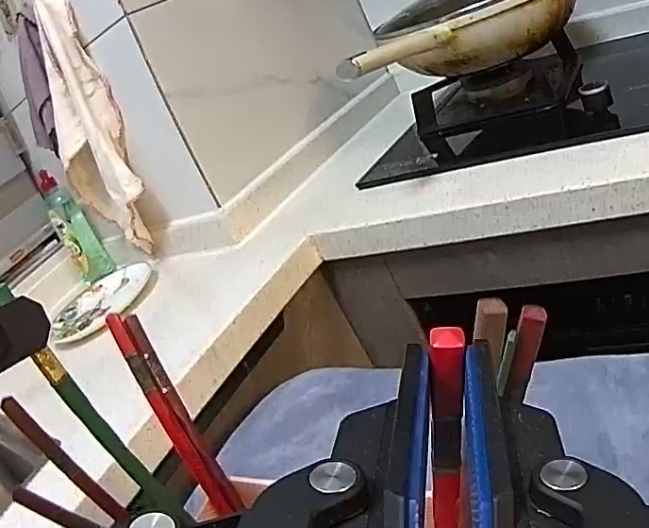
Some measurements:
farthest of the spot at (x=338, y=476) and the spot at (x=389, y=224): the spot at (x=389, y=224)
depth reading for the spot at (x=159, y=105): 76.1 centimetres
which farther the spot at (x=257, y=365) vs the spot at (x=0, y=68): the spot at (x=0, y=68)
